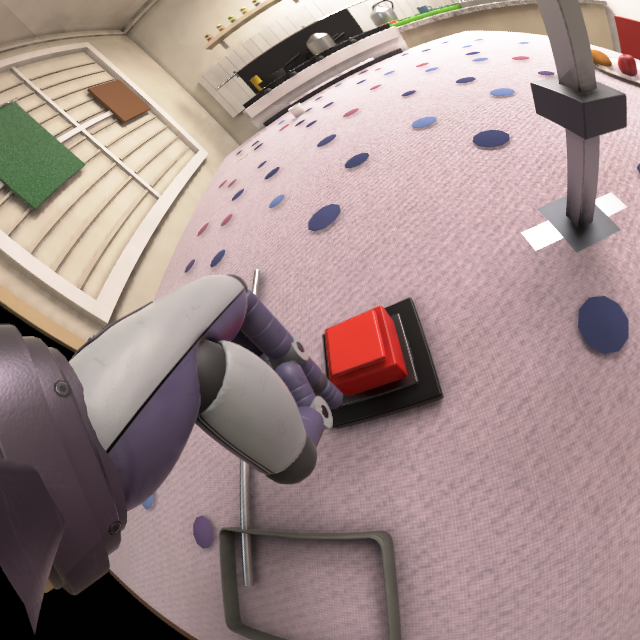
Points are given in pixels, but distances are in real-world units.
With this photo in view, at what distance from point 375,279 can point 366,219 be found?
0.370ft

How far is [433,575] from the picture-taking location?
0.13m

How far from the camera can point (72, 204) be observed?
774mm

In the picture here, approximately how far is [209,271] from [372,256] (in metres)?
0.41

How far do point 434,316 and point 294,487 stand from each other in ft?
0.68

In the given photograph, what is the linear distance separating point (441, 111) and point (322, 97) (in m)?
0.97

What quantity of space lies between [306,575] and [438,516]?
130 millimetres

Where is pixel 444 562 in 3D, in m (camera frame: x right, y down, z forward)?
(0.089, 0.173, 0.128)

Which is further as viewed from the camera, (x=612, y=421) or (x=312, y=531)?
(x=312, y=531)

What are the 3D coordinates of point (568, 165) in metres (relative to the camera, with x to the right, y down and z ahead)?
(0.221, -0.138, 0.146)

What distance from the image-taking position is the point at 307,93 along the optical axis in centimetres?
120.1

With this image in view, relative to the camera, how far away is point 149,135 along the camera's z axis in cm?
133.1

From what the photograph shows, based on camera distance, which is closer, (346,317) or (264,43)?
(346,317)

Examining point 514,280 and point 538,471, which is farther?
point 514,280

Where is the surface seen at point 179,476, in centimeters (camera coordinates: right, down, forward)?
(-20.2, 22.5, 31.8)

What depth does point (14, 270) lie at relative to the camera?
1.701 feet

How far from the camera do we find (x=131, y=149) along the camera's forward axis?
115.0 cm

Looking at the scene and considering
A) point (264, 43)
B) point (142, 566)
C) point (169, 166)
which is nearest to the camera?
point (142, 566)

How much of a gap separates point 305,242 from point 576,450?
41.6 cm

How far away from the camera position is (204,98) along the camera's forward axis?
203.3 centimetres

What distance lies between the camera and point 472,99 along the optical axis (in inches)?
15.11

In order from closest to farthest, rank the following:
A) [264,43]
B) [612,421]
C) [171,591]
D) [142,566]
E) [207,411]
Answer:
[207,411] → [612,421] → [171,591] → [142,566] → [264,43]

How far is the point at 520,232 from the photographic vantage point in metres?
0.22
